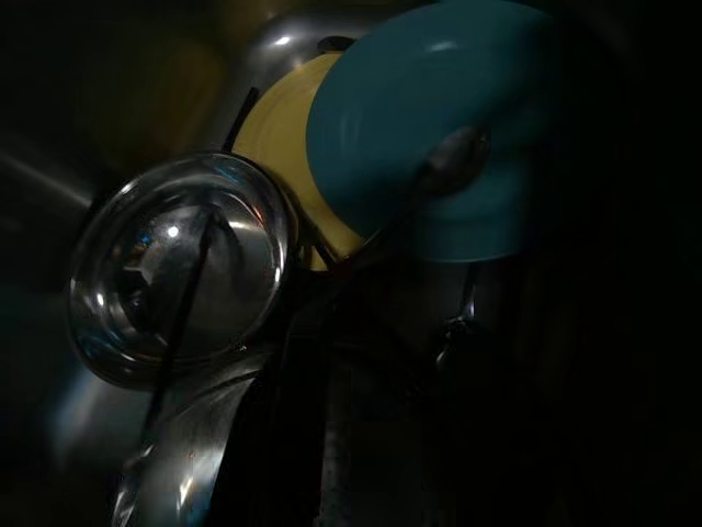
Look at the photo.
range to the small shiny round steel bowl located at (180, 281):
31.6 centimetres
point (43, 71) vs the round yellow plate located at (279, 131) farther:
the round yellow plate located at (279, 131)
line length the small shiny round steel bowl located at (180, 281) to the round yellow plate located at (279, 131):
15.4 centimetres
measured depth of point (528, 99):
30.8 centimetres
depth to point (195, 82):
38.7 centimetres
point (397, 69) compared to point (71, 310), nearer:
point (71, 310)
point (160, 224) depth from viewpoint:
32.4 centimetres
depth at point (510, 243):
27.4 centimetres
